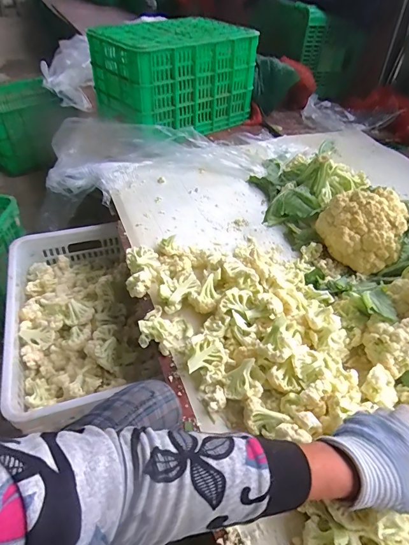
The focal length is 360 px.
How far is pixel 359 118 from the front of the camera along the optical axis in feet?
4.090

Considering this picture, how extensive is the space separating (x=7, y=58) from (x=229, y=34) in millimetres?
1735

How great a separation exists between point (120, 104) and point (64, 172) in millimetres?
320

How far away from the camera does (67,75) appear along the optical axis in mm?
1302

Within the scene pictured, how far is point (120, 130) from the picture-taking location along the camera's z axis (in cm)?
102.0

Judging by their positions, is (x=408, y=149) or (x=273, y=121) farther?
(x=273, y=121)

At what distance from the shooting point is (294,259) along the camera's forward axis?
78.5 centimetres

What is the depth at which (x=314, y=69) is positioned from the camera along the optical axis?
1.327 meters

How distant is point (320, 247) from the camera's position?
2.601 feet

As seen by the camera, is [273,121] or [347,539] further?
[273,121]

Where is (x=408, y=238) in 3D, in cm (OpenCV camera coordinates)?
(40.0, -6.7, 70.4)

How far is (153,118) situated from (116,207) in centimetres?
37.3

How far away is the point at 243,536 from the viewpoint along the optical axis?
0.446m

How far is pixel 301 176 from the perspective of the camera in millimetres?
883

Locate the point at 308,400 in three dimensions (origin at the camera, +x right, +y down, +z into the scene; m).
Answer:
(0.152, 0.187, 0.527)

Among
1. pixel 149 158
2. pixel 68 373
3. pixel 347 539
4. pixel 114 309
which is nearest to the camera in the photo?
pixel 347 539

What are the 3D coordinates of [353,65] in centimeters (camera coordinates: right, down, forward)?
(55.1, -76.2, 132.6)

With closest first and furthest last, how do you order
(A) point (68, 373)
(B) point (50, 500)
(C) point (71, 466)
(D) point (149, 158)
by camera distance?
(B) point (50, 500) < (C) point (71, 466) < (A) point (68, 373) < (D) point (149, 158)

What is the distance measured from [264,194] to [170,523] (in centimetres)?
82.4

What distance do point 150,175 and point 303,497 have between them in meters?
0.878

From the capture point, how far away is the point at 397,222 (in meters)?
0.699

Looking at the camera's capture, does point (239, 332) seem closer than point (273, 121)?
Yes

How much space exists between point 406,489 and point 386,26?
56.71 inches
